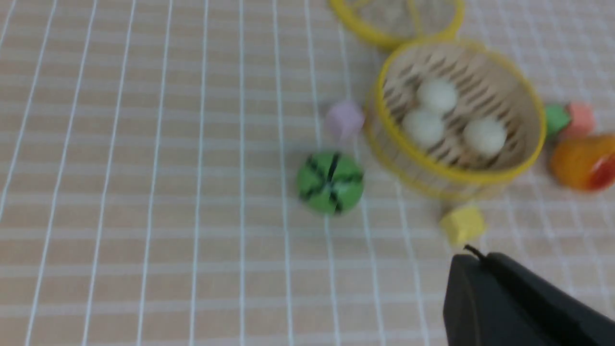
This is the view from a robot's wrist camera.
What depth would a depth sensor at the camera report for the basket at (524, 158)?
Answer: 536 mm.
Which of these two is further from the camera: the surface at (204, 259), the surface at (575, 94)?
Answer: The surface at (575, 94) is farther.
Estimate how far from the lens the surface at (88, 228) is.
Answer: 449 mm, roughly.
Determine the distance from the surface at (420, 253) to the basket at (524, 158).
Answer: About 177 mm.
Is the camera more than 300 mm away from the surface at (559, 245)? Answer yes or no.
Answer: yes
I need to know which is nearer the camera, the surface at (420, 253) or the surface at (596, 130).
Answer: It's the surface at (420, 253).
